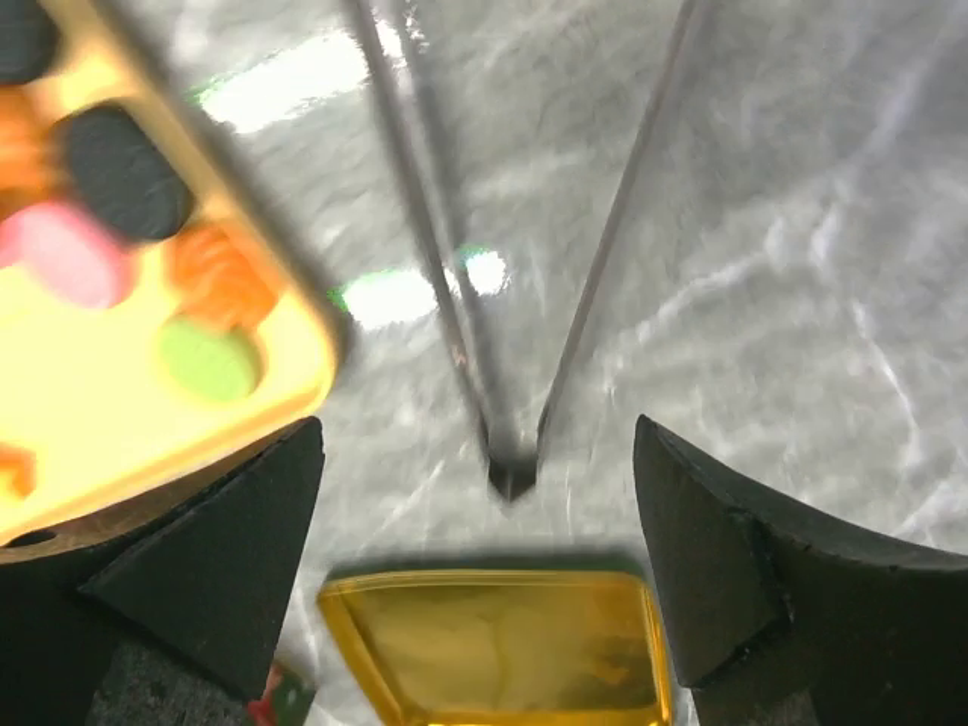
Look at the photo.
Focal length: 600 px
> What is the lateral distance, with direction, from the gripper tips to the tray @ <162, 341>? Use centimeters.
left: 12.9 centimeters
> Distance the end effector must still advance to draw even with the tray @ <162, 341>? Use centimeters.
7.5 centimeters
